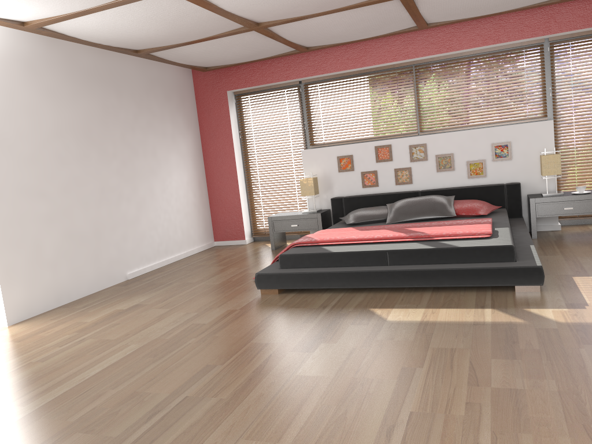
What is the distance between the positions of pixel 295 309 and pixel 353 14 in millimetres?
2794

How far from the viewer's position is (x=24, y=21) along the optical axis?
403 centimetres

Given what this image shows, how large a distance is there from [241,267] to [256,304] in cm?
155

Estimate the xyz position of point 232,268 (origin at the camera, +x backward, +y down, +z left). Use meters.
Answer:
(-5.56, 0.50, 0.69)

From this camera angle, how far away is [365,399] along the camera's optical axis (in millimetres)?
2277

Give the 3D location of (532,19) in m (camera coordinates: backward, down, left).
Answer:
(-5.51, -2.17, -2.54)

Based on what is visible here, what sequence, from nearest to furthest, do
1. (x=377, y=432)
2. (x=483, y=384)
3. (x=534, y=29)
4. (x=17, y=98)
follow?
(x=377, y=432) < (x=483, y=384) < (x=17, y=98) < (x=534, y=29)

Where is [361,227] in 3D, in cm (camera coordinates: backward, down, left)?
(-513, 5, -65)

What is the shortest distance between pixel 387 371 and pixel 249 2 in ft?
9.76

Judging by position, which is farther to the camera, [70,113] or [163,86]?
[163,86]

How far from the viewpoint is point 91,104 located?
17.1ft

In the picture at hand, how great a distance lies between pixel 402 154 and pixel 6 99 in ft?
13.5

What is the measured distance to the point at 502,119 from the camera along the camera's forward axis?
5981 mm

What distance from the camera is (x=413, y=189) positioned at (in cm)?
613

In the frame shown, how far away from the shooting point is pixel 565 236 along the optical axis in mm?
5285

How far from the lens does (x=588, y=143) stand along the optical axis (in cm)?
565

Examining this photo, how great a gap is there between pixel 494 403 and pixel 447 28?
4813 mm

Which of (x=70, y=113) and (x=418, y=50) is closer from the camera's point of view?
(x=70, y=113)

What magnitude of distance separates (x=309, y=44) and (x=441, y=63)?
1.62 m

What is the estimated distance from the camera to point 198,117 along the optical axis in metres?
7.12

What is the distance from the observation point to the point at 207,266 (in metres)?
5.82

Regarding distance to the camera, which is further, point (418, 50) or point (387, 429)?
point (418, 50)

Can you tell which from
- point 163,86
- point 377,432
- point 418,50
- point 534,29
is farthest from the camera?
point 163,86
